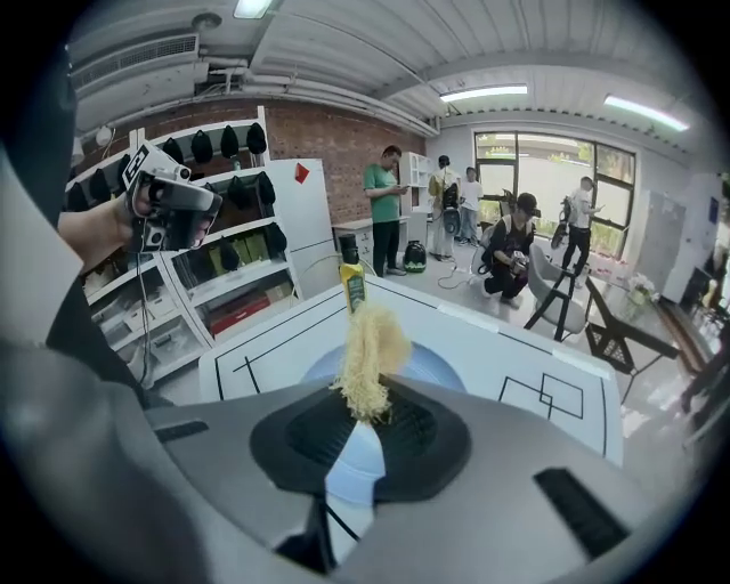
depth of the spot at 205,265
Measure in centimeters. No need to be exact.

Close to 114 cm.

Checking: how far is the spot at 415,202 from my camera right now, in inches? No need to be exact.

It's roughly 137 in from the lens.

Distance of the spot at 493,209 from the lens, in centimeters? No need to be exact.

315 cm, roughly.

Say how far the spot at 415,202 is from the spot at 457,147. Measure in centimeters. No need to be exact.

Straight line: 158 cm.

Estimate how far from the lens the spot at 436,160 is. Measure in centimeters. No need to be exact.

Close to 325 cm.

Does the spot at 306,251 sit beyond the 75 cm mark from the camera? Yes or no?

yes

